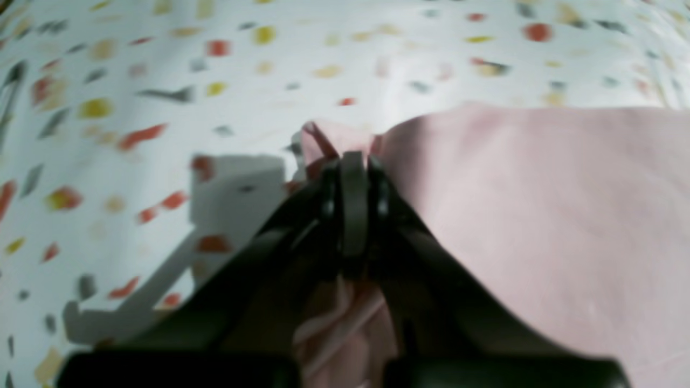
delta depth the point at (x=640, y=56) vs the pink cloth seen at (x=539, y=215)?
2.0 centimeters
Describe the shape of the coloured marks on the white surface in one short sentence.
They are small, irregular, angular flecks.
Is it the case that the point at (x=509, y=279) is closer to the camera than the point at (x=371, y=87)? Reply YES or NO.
YES
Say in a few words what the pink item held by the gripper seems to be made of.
Soft fabric
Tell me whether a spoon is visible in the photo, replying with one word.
No
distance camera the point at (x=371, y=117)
13.8 centimeters
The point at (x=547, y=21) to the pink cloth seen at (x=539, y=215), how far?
10.5 centimeters
